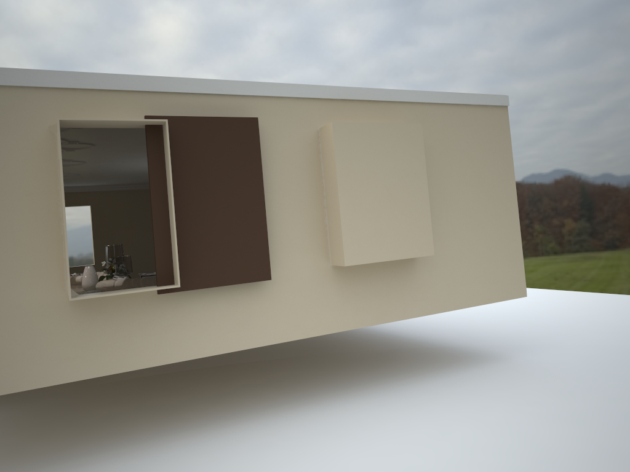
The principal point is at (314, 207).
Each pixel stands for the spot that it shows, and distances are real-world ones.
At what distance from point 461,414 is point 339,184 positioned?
231 centimetres

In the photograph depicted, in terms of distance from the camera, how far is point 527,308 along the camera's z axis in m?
9.69

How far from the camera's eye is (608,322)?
26.1ft

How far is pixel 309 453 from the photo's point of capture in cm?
422

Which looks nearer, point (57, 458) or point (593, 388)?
point (57, 458)

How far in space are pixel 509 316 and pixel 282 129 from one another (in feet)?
19.3

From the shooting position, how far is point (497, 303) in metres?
10.6

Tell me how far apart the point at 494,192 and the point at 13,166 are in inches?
193

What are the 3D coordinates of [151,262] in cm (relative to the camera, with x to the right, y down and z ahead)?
(-383, 129, 1273)

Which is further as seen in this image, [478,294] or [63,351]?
[478,294]

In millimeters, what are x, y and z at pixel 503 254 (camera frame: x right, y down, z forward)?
(2194, 551, 6338)

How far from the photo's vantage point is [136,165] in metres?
9.60

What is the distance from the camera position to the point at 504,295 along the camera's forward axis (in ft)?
20.7

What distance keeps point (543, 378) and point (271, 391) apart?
9.39 feet

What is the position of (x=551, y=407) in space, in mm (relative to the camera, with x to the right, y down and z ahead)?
(2065, 1756, 4755)

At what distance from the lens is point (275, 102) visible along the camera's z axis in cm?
517

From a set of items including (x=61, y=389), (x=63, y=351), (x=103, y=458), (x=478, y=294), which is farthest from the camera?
(x=61, y=389)

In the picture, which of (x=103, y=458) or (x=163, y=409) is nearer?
(x=103, y=458)

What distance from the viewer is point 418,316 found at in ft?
18.8

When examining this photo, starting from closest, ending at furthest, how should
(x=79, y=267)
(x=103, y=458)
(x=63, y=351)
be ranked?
(x=63, y=351)
(x=103, y=458)
(x=79, y=267)

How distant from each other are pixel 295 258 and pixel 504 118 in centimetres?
320

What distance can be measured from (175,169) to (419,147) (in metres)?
2.46

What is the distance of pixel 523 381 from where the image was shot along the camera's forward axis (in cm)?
556
